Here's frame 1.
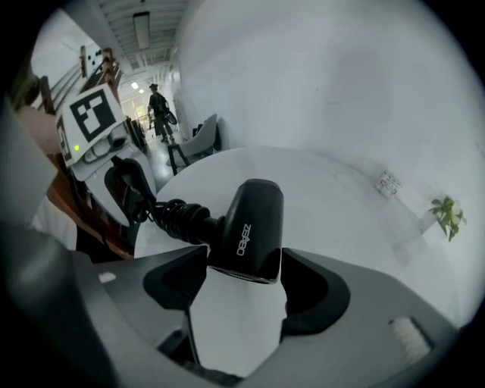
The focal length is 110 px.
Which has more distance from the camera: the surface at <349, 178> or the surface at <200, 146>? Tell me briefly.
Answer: The surface at <200, 146> lies farther out.
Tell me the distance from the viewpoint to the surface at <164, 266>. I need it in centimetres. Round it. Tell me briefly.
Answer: Its depth is about 6 centimetres.
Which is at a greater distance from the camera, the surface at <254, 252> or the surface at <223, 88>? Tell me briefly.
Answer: The surface at <223, 88>, I'd say.
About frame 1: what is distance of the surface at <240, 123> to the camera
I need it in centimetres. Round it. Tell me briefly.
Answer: It's roughly 73 centimetres from the lens.
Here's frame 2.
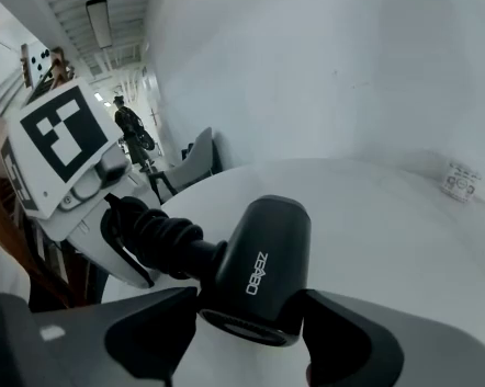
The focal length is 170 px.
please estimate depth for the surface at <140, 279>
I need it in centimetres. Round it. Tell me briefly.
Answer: Its depth is about 14 centimetres.
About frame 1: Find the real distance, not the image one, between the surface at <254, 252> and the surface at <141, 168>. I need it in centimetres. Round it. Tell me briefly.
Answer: Straight line: 22 centimetres.
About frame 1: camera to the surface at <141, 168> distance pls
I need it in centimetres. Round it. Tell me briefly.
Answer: I'd say 16 centimetres.
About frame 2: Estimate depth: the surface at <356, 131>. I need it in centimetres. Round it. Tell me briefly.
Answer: I'd say 40 centimetres.
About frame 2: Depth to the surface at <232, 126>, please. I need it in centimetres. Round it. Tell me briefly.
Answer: I'd estimate 92 centimetres.
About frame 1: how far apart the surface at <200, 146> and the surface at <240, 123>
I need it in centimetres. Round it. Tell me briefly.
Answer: The distance is about 36 centimetres.
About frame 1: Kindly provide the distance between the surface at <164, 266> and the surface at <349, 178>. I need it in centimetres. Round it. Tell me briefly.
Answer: About 45 centimetres.
